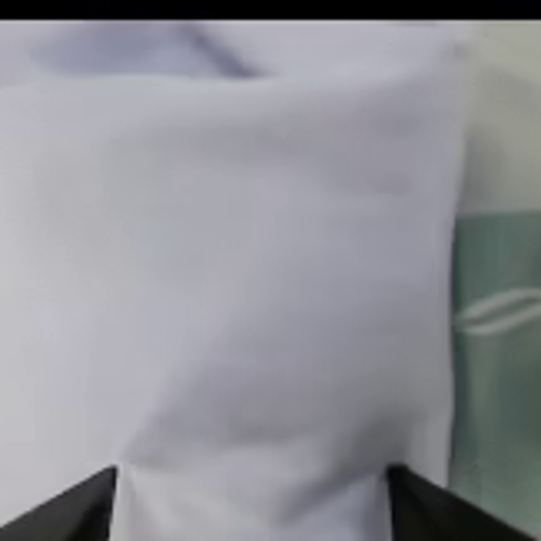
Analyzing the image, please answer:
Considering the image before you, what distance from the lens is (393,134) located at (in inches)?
6.16

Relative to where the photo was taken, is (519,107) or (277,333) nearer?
(519,107)

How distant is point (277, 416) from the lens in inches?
7.05

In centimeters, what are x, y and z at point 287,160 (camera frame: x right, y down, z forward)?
(0.4, -2.4, 16.8)

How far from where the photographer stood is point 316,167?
16.6cm

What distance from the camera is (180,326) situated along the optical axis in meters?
0.188

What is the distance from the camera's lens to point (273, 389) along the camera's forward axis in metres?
0.178

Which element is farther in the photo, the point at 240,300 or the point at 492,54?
the point at 240,300

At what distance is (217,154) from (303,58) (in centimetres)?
2.9

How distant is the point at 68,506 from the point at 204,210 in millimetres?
74

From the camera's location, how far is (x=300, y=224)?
0.557 ft

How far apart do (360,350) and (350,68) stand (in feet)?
0.194

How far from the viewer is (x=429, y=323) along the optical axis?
162mm

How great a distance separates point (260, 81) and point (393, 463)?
0.090 meters

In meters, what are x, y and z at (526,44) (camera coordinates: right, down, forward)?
(0.044, -0.039, 0.139)

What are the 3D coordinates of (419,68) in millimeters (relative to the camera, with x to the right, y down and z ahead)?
(28, -38, 150)

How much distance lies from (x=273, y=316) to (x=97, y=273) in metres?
0.053

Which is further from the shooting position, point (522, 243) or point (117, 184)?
point (117, 184)

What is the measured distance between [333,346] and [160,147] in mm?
62

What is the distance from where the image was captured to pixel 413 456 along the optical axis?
172 millimetres

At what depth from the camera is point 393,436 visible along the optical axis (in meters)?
0.171
